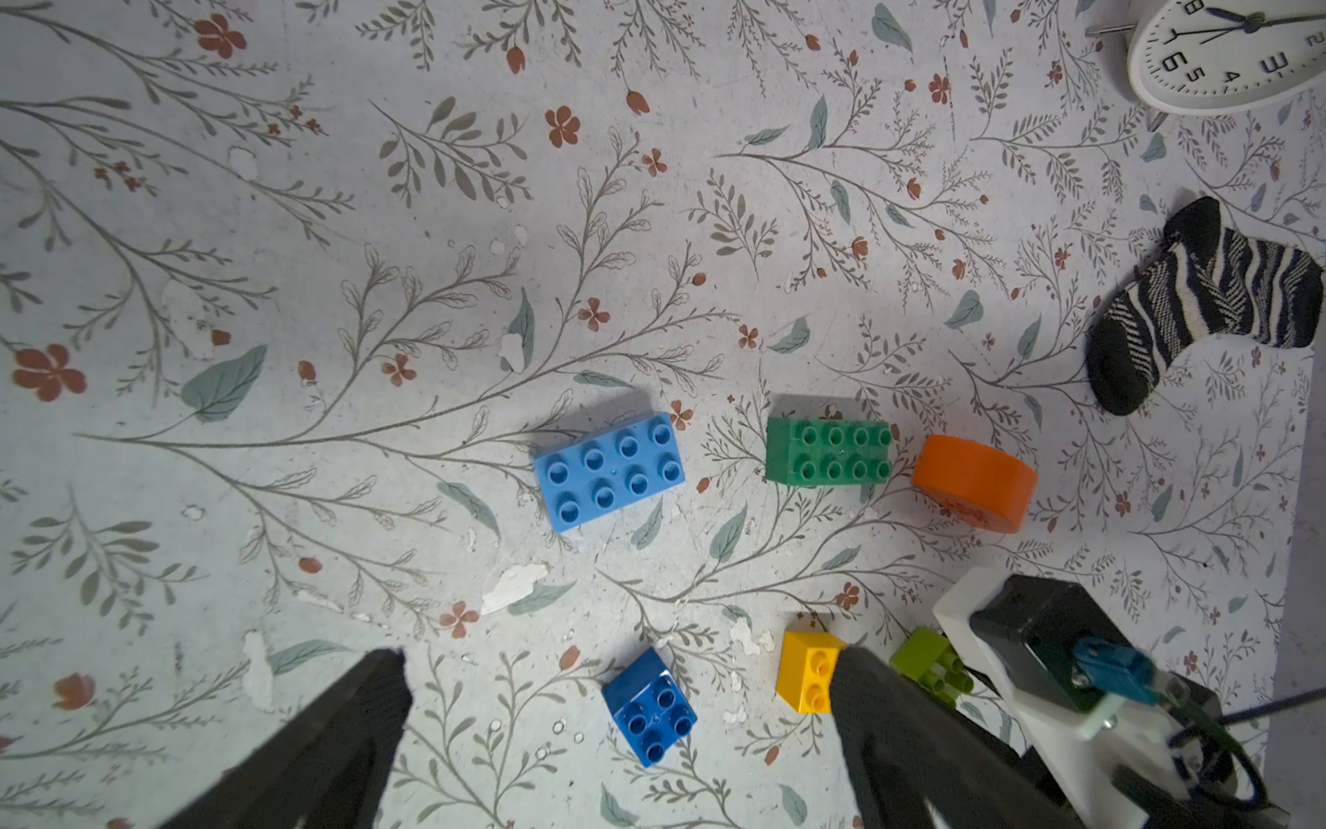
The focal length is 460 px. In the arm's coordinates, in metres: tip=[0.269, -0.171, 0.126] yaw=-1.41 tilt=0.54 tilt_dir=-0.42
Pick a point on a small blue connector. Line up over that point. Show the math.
Small blue connector: at (651, 709)
Going straight down, the gripper lands at: (553, 531)
Error right in the picture ≈ 0.044 m
Error up in the picture ≈ -0.082 m
Picture right, in the arm's axes = (cos(yaw), sin(yaw)) = (cos(-1.41), sin(-1.41)) = (0.160, -0.987)
Picture up, in the arm's axes = (-sin(yaw), cos(yaw)) = (0.987, 0.160)
Move = error right × picture right + error up × picture up = 0.044 × (0.160, -0.987) + (-0.082) × (0.987, 0.160) = (-0.074, -0.057) m
Goal = tip + move = (0.269, -0.171) + (-0.074, -0.057) = (0.195, -0.228) m
Distance to move = √((-0.074)² + (-0.057)²) = 0.093 m
Lined up to begin with (within 0.02 m)? 0.093 ≥ 0.02, so no
